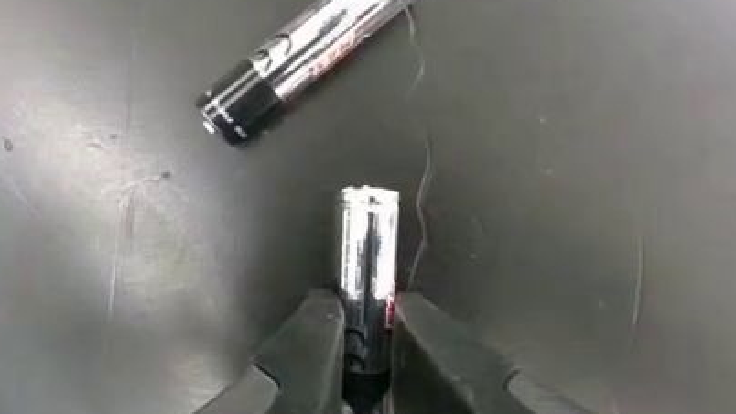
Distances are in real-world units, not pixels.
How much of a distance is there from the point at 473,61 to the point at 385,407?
5.7 cm

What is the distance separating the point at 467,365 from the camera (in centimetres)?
7.6

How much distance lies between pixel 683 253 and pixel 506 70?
0.144ft

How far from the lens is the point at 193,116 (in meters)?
0.09

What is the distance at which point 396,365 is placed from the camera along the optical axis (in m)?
0.09

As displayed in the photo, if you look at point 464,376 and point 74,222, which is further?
point 74,222

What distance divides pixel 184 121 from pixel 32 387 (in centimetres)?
5.2

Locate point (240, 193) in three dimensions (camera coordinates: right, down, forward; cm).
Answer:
(-2.1, -0.2, 9.5)

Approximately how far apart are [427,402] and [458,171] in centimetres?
3.8

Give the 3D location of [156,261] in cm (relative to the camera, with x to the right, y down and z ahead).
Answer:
(-3.5, 0.9, 9.5)

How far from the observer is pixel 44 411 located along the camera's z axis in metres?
0.10

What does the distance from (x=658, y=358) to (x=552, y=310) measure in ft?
0.07

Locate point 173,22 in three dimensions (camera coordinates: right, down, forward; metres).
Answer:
(-0.031, -0.029, 0.092)

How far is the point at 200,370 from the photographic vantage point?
9.8cm

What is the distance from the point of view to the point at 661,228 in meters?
0.10

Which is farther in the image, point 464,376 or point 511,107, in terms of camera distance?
point 511,107

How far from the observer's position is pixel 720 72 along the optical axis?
0.10 metres

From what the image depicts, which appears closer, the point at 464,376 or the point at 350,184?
the point at 464,376

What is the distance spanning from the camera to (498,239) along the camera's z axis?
10.2 centimetres

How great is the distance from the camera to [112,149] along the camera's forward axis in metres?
0.09
